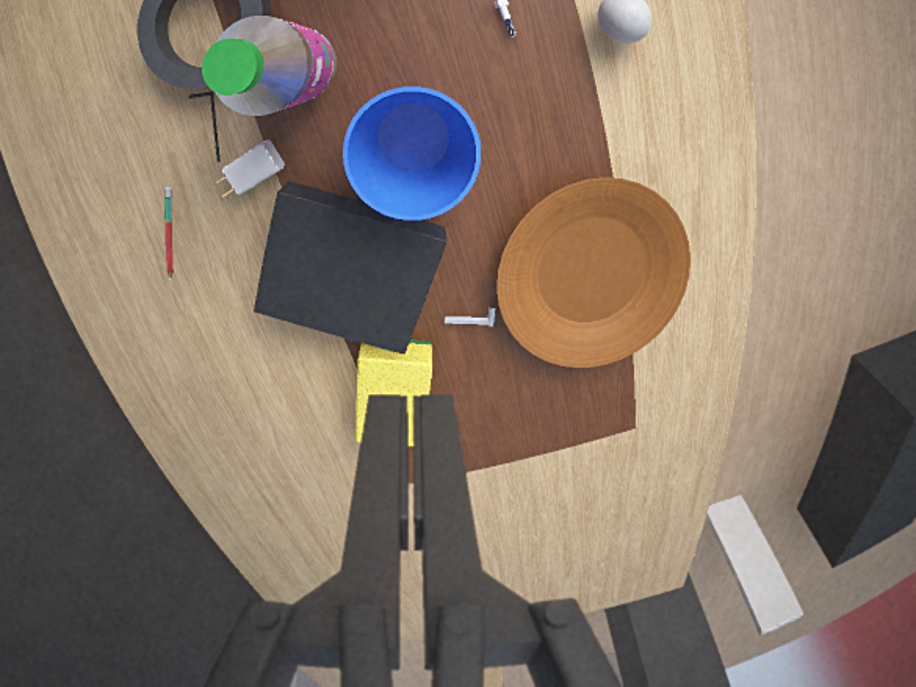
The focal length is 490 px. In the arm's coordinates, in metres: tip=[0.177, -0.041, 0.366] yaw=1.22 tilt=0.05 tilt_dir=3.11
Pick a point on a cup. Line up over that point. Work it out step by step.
Cup: at (412, 154)
Going straight down, the gripper lands at: (416, 162)
Offset right in the picture ≈ -0.003 m
Offset up in the picture ≈ 0.006 m
Picture right, in the arm's axes = (cos(yaw), sin(yaw)) = (cos(1.22), sin(1.22)) = (0.344, 0.939)
Picture up, in the arm's axes = (-sin(yaw), cos(yaw)) = (-0.939, 0.344)
Move = offset right * picture right + offset up * picture up = -0.003 * (0.344, 0.939) + 0.006 * (-0.939, 0.344) = (-0.007, -0.001) m
Goal = tip + move = (0.177, -0.041) + (-0.007, -0.001) = (0.170, -0.042) m
Length of the move = sqrt((-0.007)^2 + (-0.001)^2) = 0.007 m
Already lined up (within 0.02 m)? 0.007 < 0.02, so yes
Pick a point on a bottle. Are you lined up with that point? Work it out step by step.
Bottle: at (268, 66)
Going straight down, the gripper lands at: (416, 162)
Offset right in the picture ≈ -0.080 m
Offset up in the picture ≈ 0.081 m
Picture right, in the arm's axes = (cos(yaw), sin(yaw)) = (cos(1.22), sin(1.22)) = (0.344, 0.939)
Picture up, in the arm's axes = (-sin(yaw), cos(yaw)) = (-0.939, 0.344)
Move = offset right * picture right + offset up * picture up = -0.080 * (0.344, 0.939) + 0.081 * (-0.939, 0.344) = (-0.104, -0.047) m
Goal = tip + move = (0.177, -0.041) + (-0.104, -0.047) = (0.073, -0.088) m
Length of the move = sqrt((-0.104)^2 + (-0.047)^2) = 0.114 m
Lined up (within 0.02 m)? 0.114 >= 0.02, so no
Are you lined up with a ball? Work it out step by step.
Ball: at (625, 17)
Going straight down, the gripper lands at: (416, 162)
Offset right in the picture ≈ 0.151 m
Offset up in the picture ≈ 0.126 m
Picture right, in the arm's axes = (cos(yaw), sin(yaw)) = (cos(1.22), sin(1.22)) = (0.344, 0.939)
Picture up, in the arm's axes = (-sin(yaw), cos(yaw)) = (-0.939, 0.344)
Move = offset right * picture right + offset up * picture up = 0.151 * (0.344, 0.939) + 0.126 * (-0.939, 0.344) = (-0.066, 0.185) m
Goal = tip + move = (0.177, -0.041) + (-0.066, 0.185) = (0.111, 0.144) m
Length of the move = sqrt((-0.066)^2 + 0.185^2) = 0.196 m
Lined up (within 0.02 m)? 0.196 >= 0.02, so no
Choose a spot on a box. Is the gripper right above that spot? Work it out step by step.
Box: at (346, 268)
Going straight down, the gripper lands at: (416, 162)
Offset right in the picture ≈ -0.056 m
Offset up in the picture ≈ -0.080 m
Picture right, in the arm's axes = (cos(yaw), sin(yaw)) = (cos(1.22), sin(1.22)) = (0.344, 0.939)
Picture up, in the arm's axes = (-sin(yaw), cos(yaw)) = (-0.939, 0.344)
Move = offset right * picture right + offset up * picture up = -0.056 * (0.344, 0.939) + (-0.080) * (-0.939, 0.344) = (0.056, -0.080) m
Goal = tip + move = (0.177, -0.041) + (0.056, -0.080) = (0.233, -0.121) m
Length of the move = sqrt(0.056^2 + (-0.080)^2) = 0.098 m
Lined up (within 0.02 m)? 0.098 >= 0.02, so no
